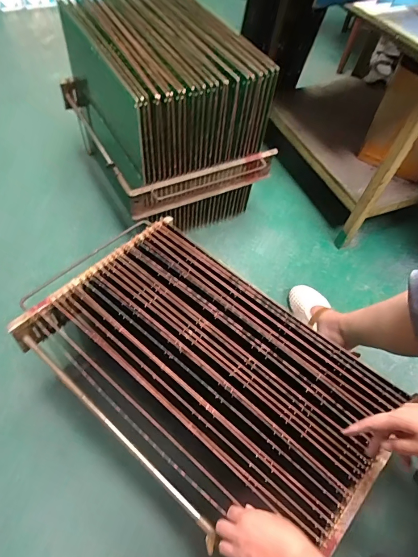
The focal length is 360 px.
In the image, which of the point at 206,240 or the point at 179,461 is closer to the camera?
the point at 179,461

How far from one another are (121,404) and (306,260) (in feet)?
2.312

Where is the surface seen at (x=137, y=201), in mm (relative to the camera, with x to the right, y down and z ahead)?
(-170, -176, 863)

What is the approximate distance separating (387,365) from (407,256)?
0.364 meters

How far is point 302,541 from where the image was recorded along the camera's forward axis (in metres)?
0.386

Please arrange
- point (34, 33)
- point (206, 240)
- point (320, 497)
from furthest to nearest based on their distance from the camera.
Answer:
point (34, 33) → point (206, 240) → point (320, 497)

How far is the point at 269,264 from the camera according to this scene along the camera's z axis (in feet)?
3.366

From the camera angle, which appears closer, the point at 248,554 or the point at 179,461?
the point at 248,554

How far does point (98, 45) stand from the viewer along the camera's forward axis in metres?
0.796

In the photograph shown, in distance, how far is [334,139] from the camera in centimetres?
109.9

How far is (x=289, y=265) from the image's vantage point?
1.027 meters

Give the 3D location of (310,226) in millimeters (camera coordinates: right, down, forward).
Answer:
(304, -148, 1130)

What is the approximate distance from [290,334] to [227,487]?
271 millimetres

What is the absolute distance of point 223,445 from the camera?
0.501 m

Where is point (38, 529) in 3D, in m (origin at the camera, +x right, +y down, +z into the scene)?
(-0.317, 0.469, 0.594)

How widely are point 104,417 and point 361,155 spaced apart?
3.143ft

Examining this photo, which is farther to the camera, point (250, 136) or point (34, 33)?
point (34, 33)

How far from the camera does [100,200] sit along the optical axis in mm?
1085

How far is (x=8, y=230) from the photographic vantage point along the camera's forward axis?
37.11 inches

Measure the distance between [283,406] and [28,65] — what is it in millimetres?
1654

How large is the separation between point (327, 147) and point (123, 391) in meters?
0.915

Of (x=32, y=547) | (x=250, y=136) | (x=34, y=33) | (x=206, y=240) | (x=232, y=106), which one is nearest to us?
(x=32, y=547)

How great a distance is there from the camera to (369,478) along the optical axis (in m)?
0.511
